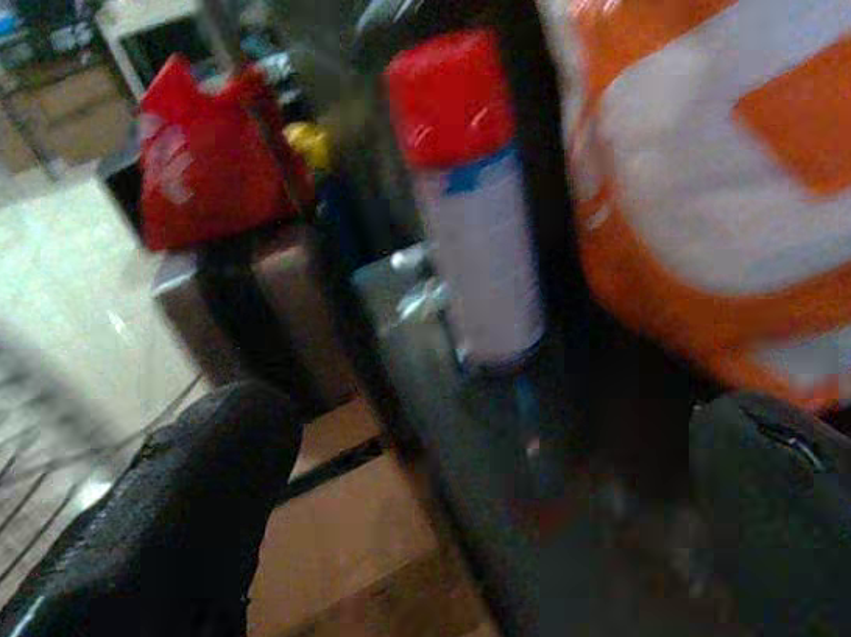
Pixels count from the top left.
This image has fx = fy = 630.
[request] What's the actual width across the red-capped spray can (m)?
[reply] Around 0.065m across.
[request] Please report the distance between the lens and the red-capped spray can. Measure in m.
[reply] Roughly 0.387m from the viewpoint.
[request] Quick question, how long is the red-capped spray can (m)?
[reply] Probably 0.211m.
